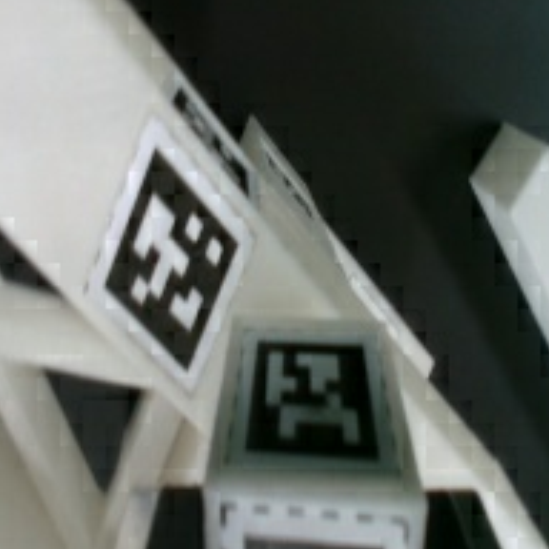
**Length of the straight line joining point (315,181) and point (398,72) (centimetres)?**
4.3 cm

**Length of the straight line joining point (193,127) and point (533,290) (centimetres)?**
17.2 cm

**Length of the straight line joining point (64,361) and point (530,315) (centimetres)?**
21.1 cm

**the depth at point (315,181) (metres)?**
0.197 m

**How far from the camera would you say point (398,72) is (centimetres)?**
19.2 cm

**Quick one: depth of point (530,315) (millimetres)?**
223 mm

